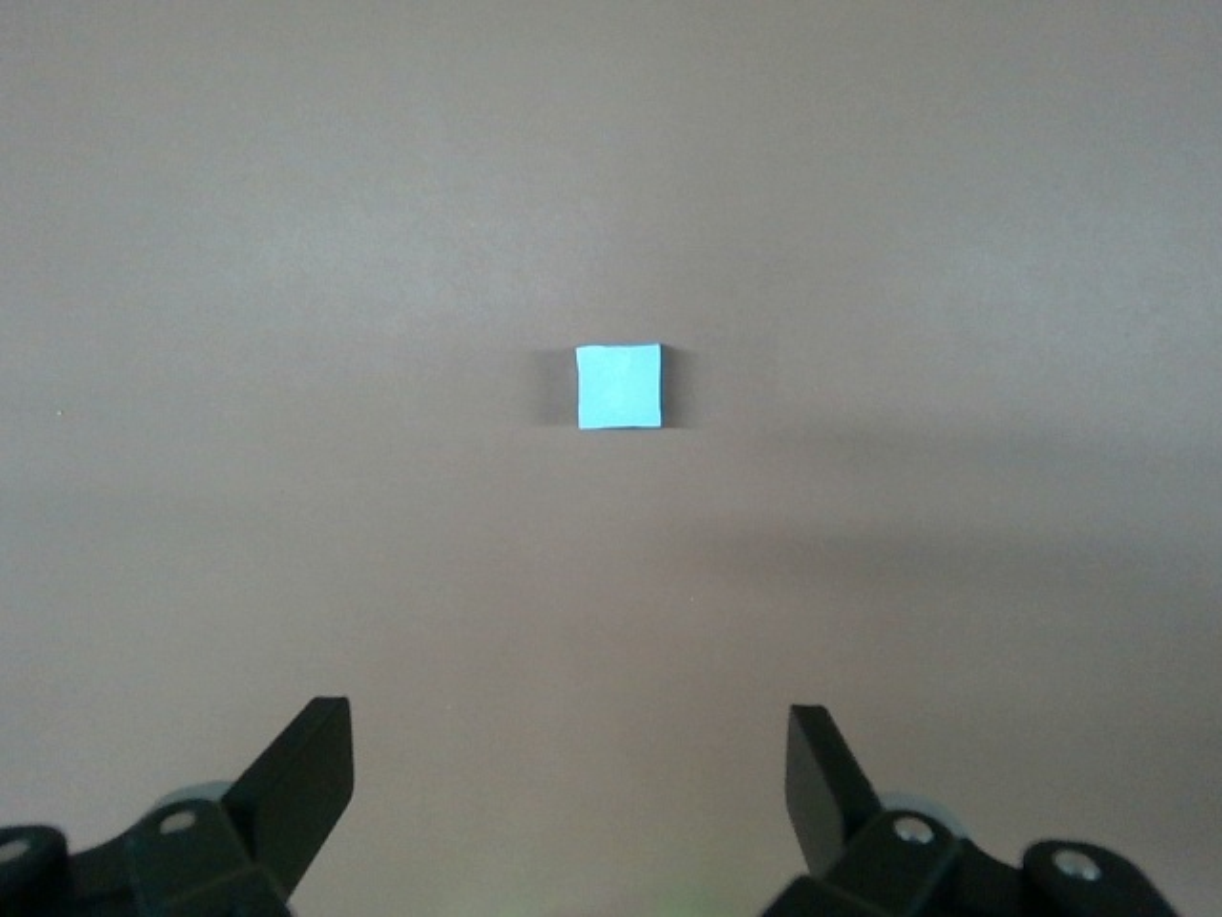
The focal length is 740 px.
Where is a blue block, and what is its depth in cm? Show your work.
Location: (617, 377)
Endpoints: (619, 347), (621, 427)
Size in the image = sqrt((621 - 619)^2 + (427 - 347)^2) = 80 px
True size: about 5.8 cm
Distance = focal length * true size / size in the image = 740 * 5.8 / 80 = 53.6 cm
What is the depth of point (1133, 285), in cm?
56.0
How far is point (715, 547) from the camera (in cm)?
60.8
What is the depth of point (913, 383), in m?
0.580
